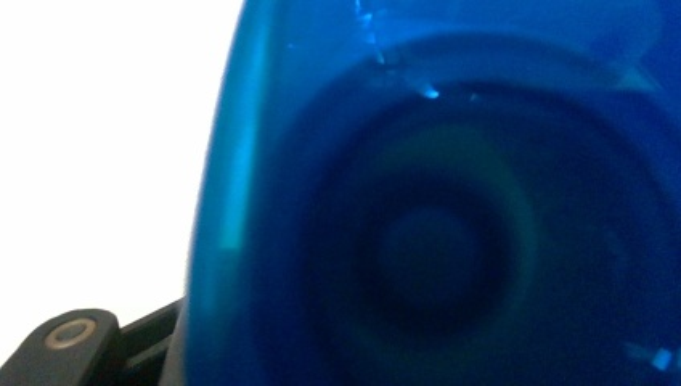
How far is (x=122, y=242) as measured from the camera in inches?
7.19

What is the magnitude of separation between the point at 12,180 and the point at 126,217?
0.215 ft

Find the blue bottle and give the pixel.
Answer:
[434,224]

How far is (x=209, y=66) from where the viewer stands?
0.624 ft

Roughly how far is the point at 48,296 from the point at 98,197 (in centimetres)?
5.7

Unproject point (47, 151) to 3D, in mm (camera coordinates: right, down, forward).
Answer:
(-159, -22, 187)

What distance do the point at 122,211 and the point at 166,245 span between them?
0.098 ft

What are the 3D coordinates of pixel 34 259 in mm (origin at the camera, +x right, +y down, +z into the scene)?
(-161, 35, 182)

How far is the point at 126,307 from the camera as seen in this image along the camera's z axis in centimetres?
17.9

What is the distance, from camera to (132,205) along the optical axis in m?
0.184

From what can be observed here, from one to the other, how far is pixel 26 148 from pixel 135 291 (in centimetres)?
9.9

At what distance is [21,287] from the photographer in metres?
0.181

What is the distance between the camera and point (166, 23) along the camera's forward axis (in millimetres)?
191

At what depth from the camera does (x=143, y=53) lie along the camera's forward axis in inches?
7.51

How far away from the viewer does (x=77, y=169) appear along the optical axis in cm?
18.6
